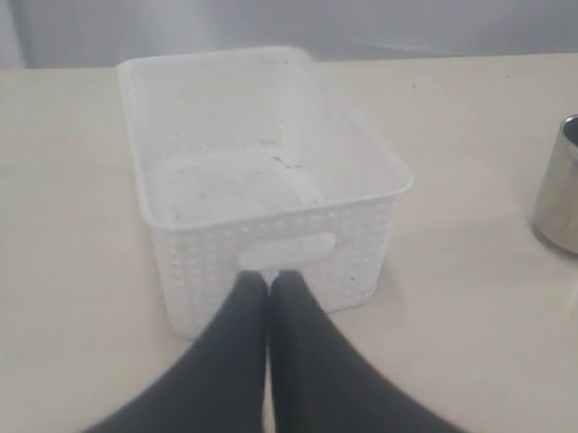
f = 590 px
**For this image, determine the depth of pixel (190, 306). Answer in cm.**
32.3 cm

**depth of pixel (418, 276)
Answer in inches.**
15.7 in

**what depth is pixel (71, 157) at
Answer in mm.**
502 mm

